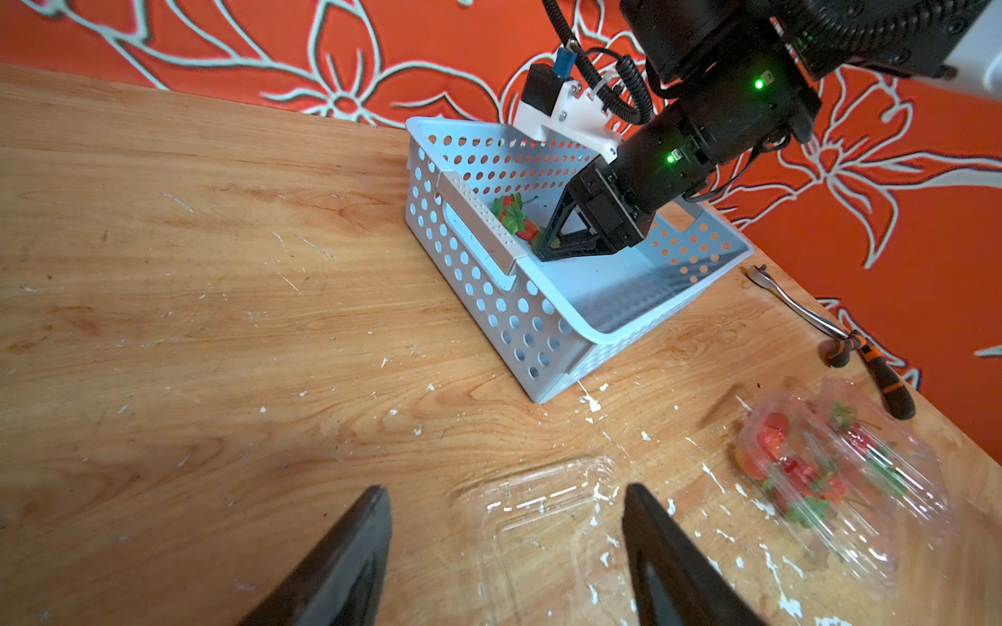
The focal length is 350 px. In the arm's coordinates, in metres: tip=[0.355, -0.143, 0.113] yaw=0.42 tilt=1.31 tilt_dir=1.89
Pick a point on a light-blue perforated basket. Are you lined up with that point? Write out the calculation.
Light-blue perforated basket: at (558, 314)
Where the gripper would land if lowered vertically: (431, 583)
Offset right in the picture: about 0.036 m
Offset up in the picture: about 0.098 m
Picture right, in the arm's axes = (cos(yaw), sin(yaw)) = (cos(0.42), sin(0.42)) = (0.913, 0.408)
Picture up, in the arm's axes = (-sin(yaw), cos(yaw)) = (-0.408, 0.913)
Move = offset right * picture right + offset up * picture up = 0.036 * (0.913, 0.408) + 0.098 * (-0.408, 0.913) = (-0.007, 0.104) m
Goal = tip + move = (0.355, -0.143) + (-0.007, 0.104) = (0.348, -0.039) m
Length of the move = sqrt((-0.007)^2 + 0.104^2) = 0.104 m
Lined up (within 0.02 m)? 0.104 >= 0.02, so no
